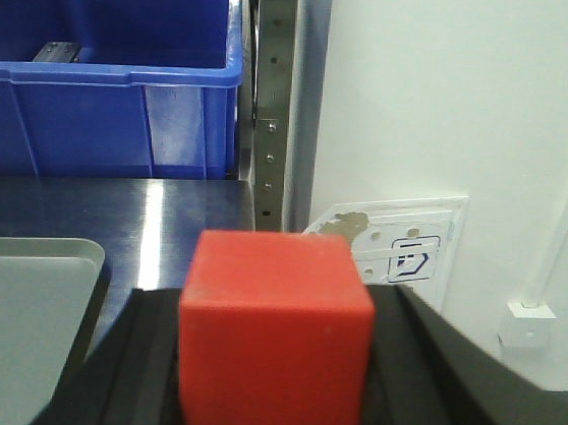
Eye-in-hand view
farther target (pixel column 271, row 45, pixel column 223, row 377):
Pixel column 271, row 45.
camera-to-pixel column 364, row 141 distance:
831 mm.
pixel column 41, row 321 → pixel column 364, row 141 length:
578 mm.
measured depth of pixel column 273, row 381:
93 mm.
pixel column 536, row 226 distance to camera:
969 mm.
camera-nearest of pixel column 215, row 183 and pixel column 41, row 321:
Pixel column 41, row 321.
pixel column 271, row 45 ↔ pixel column 215, row 183 distance:
209 mm.
measured distance pixel column 273, row 381 to pixel column 536, row 226:
995 mm.
